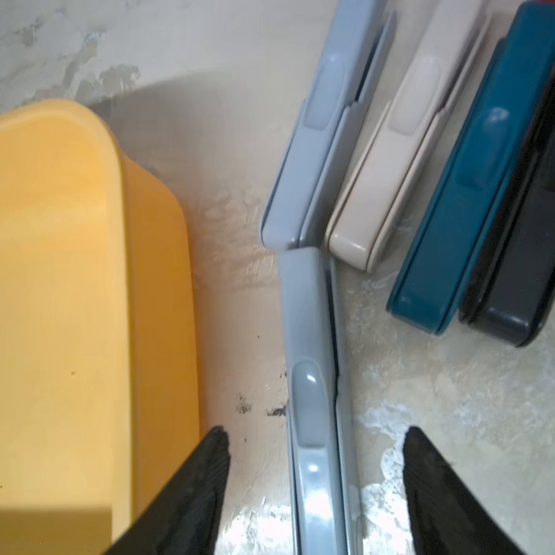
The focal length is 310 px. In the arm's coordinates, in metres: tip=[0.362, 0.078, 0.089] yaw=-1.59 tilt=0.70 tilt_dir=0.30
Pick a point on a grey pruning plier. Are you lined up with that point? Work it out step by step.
Grey pruning plier: at (317, 385)
Going straight down, the gripper lands at: (343, 418)
Error right in the picture ≈ -0.010 m
Error up in the picture ≈ 0.014 m
Picture right, in the arm's axes = (cos(yaw), sin(yaw)) = (cos(-1.59), sin(-1.59)) = (-0.019, -1.000)
Picture up, in the arm's axes = (-sin(yaw), cos(yaw)) = (1.000, -0.019)
Move = error right × picture right + error up × picture up = -0.010 × (-0.019, -1.000) + 0.014 × (1.000, -0.019) = (0.014, 0.010) m
Goal = tip + move = (0.362, 0.078) + (0.014, 0.010) = (0.376, 0.088) m
Length of the move = √(0.014² + 0.010²) = 0.017 m
Lined up (within 0.02 m)? 0.017 < 0.02, so yes
